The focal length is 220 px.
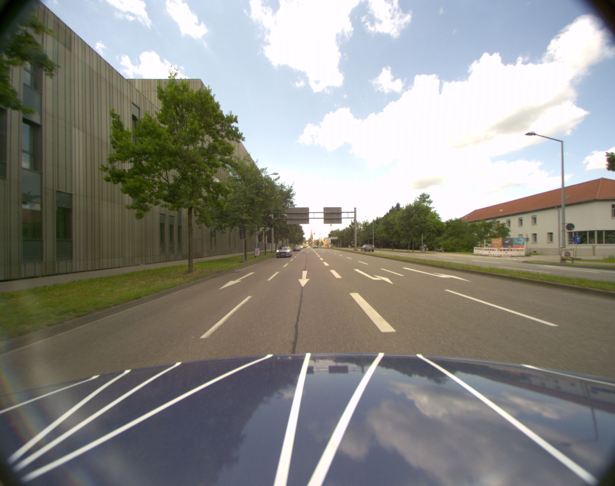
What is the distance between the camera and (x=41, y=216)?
10.5 metres

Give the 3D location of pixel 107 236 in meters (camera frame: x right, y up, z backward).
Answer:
(-13.00, 0.58, -13.98)

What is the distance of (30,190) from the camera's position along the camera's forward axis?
33.3 feet

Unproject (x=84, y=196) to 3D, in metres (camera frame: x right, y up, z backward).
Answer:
(-13.02, 2.86, -12.56)

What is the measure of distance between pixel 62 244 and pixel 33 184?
10.0ft

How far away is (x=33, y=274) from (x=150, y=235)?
787 cm

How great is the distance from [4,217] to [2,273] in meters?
2.39

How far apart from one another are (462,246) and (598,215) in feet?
55.6

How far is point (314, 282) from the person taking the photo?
950cm

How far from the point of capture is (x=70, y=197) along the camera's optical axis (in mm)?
11792

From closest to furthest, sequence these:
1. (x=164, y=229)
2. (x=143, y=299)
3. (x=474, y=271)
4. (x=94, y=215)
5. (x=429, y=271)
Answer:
(x=143, y=299), (x=474, y=271), (x=429, y=271), (x=94, y=215), (x=164, y=229)

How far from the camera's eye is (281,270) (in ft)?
47.2

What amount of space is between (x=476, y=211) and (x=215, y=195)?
256 feet

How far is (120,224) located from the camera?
1500cm

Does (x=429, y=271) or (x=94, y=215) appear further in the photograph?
(x=94, y=215)

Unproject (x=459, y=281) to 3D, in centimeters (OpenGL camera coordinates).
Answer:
(594, -140, -851)

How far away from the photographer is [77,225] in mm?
12174

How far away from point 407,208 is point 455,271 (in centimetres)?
3213

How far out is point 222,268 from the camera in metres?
14.5

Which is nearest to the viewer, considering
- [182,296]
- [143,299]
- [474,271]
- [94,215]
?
[143,299]

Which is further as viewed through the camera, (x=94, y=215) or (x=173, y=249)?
(x=173, y=249)

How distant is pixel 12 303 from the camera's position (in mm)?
6413

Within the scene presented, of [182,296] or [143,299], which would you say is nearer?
[143,299]
